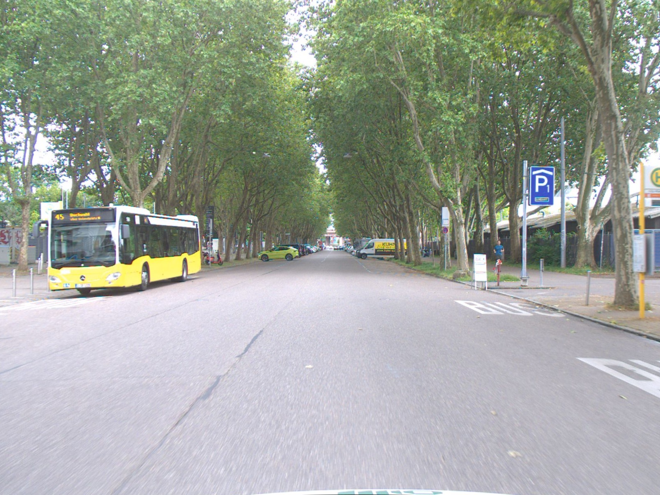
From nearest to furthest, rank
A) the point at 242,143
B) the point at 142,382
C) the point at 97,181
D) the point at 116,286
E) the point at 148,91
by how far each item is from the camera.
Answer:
1. the point at 142,382
2. the point at 116,286
3. the point at 148,91
4. the point at 242,143
5. the point at 97,181

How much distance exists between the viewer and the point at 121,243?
76.1ft

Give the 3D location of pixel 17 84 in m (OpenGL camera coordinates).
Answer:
(-15.66, 7.79, -34.02)

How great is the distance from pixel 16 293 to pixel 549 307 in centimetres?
1978

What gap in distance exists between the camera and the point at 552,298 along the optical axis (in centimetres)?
2121

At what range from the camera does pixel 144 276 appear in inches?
993

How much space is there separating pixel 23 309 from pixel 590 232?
30.1 meters

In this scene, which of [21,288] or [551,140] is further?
[551,140]

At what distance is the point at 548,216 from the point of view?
241ft

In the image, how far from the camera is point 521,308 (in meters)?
17.9

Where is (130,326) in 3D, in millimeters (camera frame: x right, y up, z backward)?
(-4015, -1525, -13614)

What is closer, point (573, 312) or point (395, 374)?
point (395, 374)

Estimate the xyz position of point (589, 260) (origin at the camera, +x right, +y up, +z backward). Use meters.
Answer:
(15.11, -0.70, -38.26)

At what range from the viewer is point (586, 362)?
9180 millimetres

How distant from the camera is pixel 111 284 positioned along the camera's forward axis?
22921mm

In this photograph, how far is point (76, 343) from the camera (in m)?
11.2

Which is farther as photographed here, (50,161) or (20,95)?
(50,161)

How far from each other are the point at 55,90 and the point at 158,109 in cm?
710

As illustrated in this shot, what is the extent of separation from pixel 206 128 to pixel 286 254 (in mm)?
29501

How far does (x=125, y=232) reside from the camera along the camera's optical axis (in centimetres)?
2311

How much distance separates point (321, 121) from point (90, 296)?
881 inches

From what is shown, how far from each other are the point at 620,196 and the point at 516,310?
3.84 meters

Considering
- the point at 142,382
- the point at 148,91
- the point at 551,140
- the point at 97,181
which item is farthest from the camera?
the point at 97,181
